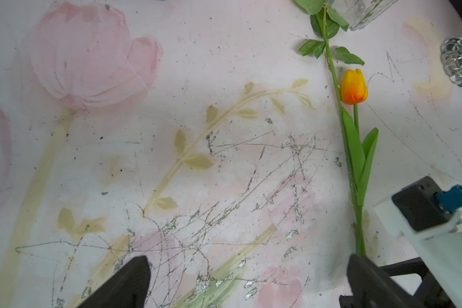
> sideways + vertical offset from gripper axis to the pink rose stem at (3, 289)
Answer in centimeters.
19.0 centimeters left, 7.9 centimeters down
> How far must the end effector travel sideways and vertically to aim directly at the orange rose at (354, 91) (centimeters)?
13.9 centimeters right, 2.4 centimeters up
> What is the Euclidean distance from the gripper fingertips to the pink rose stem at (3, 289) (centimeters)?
20.9 centimeters
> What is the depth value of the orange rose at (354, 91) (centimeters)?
27.7 centimeters
